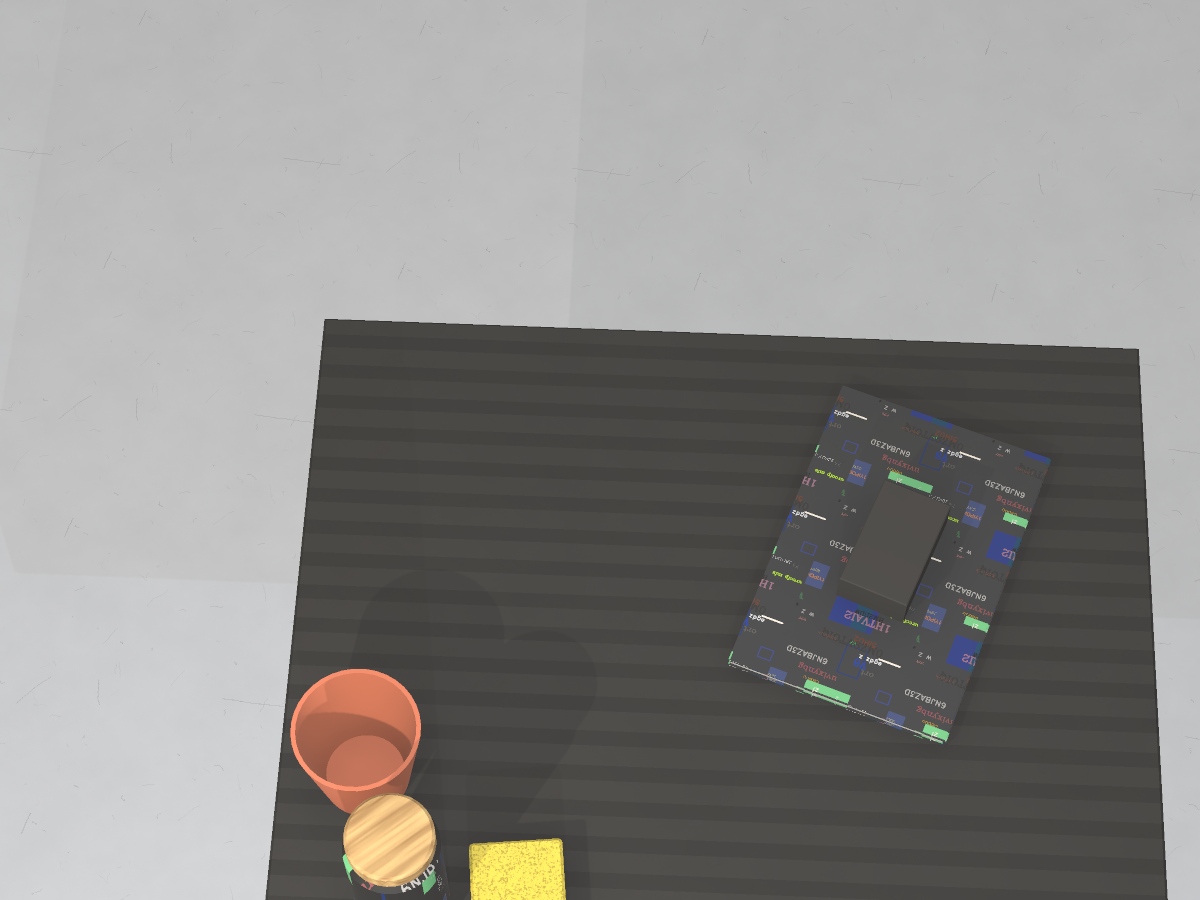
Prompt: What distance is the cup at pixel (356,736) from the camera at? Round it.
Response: 1.8 m

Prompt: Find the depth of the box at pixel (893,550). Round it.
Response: 1.8 m

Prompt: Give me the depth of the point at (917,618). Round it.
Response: 1.9 m

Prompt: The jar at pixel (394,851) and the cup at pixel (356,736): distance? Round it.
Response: 0.2 m

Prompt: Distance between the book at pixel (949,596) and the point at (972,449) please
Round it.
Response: 0.1 m

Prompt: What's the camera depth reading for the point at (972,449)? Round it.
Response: 1.9 m

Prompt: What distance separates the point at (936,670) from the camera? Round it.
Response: 1.8 m

